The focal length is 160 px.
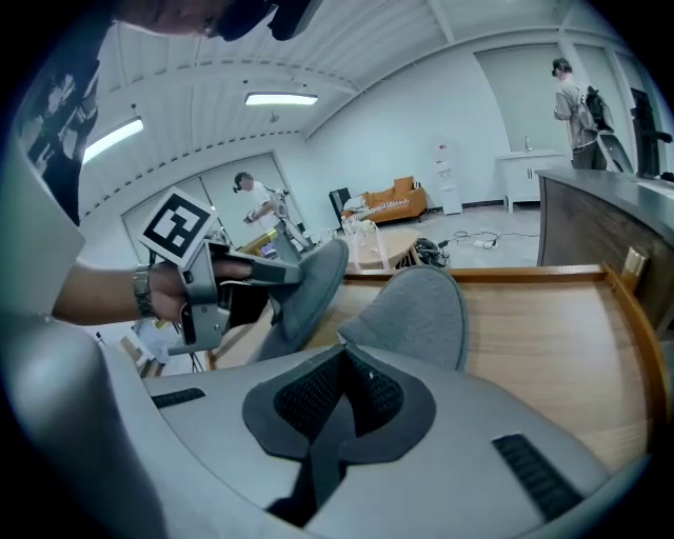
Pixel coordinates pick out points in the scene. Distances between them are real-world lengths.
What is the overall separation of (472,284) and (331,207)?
14.115 ft

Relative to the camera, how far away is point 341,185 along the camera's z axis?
366.0 cm

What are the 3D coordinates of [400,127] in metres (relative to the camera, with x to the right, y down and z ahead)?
(0.965, -2.480, 2.177)

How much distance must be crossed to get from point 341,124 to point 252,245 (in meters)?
3.838

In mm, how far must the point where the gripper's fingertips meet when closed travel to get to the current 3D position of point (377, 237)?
813

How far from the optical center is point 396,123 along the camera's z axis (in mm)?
2168

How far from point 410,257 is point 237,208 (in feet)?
11.280

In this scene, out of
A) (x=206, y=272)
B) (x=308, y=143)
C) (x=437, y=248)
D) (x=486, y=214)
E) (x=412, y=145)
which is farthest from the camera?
(x=308, y=143)

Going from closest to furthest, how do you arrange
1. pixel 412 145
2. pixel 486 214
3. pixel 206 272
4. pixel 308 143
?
1. pixel 206 272
2. pixel 486 214
3. pixel 412 145
4. pixel 308 143

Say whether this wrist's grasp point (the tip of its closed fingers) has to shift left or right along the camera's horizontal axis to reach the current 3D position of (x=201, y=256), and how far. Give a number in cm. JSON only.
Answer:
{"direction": "left", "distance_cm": 11.6}

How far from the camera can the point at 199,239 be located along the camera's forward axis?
109mm

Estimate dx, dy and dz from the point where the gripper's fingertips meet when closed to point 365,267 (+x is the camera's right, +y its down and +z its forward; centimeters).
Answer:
(12.4, -5.9, 80.5)

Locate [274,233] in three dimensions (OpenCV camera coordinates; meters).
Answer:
(-0.211, -0.106, 0.445)

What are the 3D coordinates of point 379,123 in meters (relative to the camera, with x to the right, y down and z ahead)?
(0.632, -2.709, 2.330)

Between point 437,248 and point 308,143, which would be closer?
point 437,248

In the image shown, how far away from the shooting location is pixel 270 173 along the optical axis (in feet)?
10.356

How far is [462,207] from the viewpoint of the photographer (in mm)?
2272

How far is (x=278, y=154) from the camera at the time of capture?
3.059 m

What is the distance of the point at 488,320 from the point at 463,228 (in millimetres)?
2108

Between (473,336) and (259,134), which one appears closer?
(473,336)

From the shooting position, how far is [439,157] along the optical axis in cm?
194.6

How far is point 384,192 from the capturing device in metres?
2.969

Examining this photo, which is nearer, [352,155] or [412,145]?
[412,145]

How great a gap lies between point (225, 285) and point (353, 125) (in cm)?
386.9

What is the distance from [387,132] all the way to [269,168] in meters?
2.649

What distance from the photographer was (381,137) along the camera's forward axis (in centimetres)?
247.5
